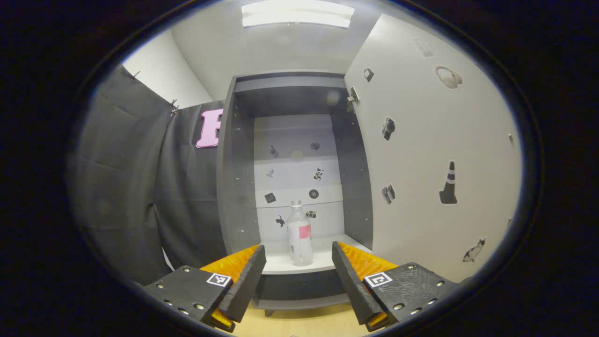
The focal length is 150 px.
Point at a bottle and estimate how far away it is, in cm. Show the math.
Location: (298, 221)
Opposite edges: (287, 234), (311, 231)
Size in the image = sqrt((311 - 287)**2 + (234 - 231)**2) = 24 px
Real size ~ 5.9 cm
Distance = focal length * real size / size in the image = 150 * 5.9 / 24 = 36.9 cm
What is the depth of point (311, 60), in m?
1.628
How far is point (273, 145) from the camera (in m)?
0.668
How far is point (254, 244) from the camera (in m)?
0.458
